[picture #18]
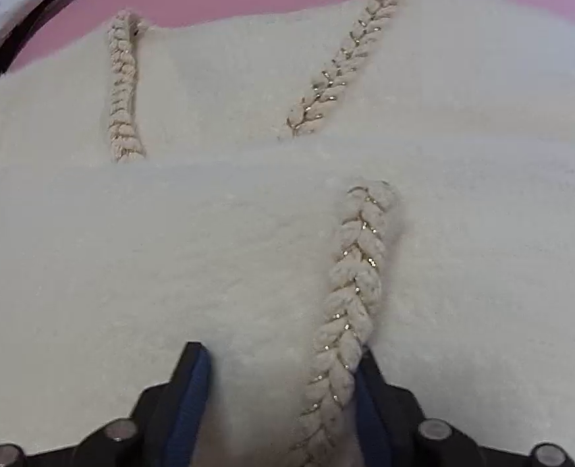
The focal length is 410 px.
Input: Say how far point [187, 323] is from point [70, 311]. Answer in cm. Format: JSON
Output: {"answer_cm": 5.6}
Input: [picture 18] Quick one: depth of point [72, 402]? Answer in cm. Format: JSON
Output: {"answer_cm": 12.4}
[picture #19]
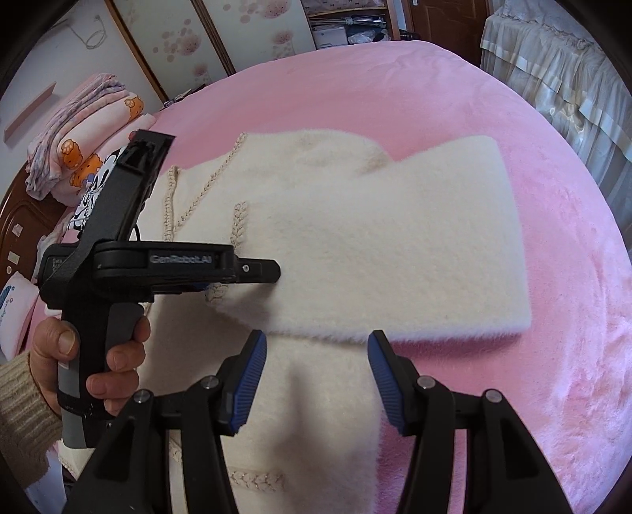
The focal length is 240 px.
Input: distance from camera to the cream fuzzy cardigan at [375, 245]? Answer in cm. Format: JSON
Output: {"answer_cm": 17.2}
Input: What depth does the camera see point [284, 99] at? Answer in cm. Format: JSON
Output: {"answer_cm": 45.3}
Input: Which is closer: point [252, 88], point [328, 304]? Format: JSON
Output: {"answer": "point [328, 304]"}
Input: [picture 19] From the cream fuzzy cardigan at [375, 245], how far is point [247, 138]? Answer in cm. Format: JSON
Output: {"answer_cm": 28.2}
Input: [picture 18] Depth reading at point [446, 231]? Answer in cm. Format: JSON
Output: {"answer_cm": 12.7}
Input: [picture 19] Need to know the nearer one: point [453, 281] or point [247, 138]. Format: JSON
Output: {"answer": "point [453, 281]"}
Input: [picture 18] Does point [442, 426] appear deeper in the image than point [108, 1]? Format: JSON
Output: {"answer": false}
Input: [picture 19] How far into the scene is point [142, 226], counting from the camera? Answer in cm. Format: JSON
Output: {"answer_cm": 32.7}
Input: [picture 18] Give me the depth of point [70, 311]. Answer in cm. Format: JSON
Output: {"answer_cm": 14.2}
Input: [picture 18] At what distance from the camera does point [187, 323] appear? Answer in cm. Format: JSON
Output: {"answer_cm": 12.8}
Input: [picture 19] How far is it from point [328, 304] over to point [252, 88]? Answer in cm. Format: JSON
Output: {"answer_cm": 82.0}
